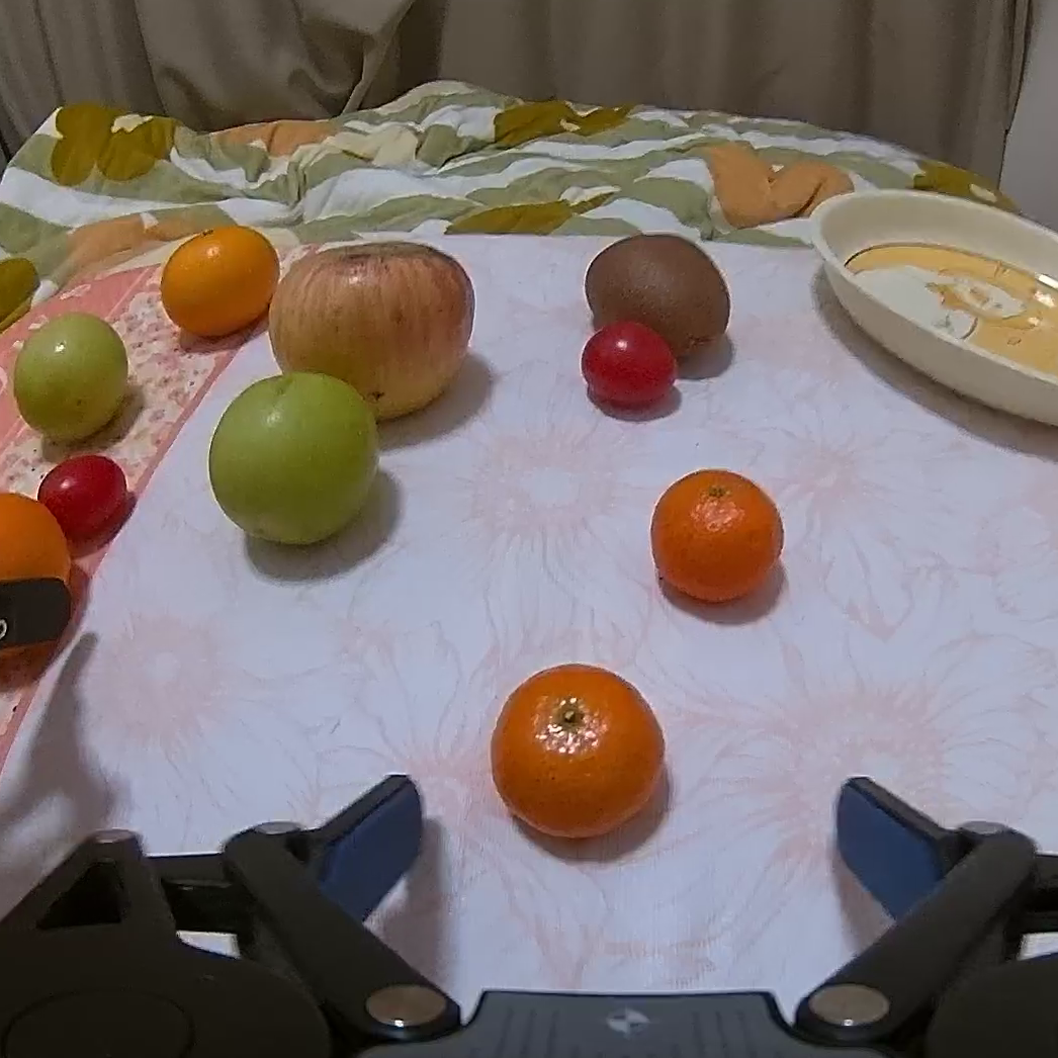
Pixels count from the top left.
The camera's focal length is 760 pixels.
(1) Counting sideways only, which of the kiwi near (657,290) or the yellow-red apple near (372,326) sits farther from the right side of the frame?
[a] the yellow-red apple
[b] the kiwi
Solution: a
(2) Using column numbers that increase to the right, is the column of the yellow-red apple near (372,326) the smaller number compared with the small mandarin near (580,751)?
[a] yes
[b] no
Solution: a
(3) The cream oval dish near (1009,311) should sit in the middle of the final image. Adding canvas is not allowed, only trimming: which side, left or right?
[a] right
[b] left
Solution: b
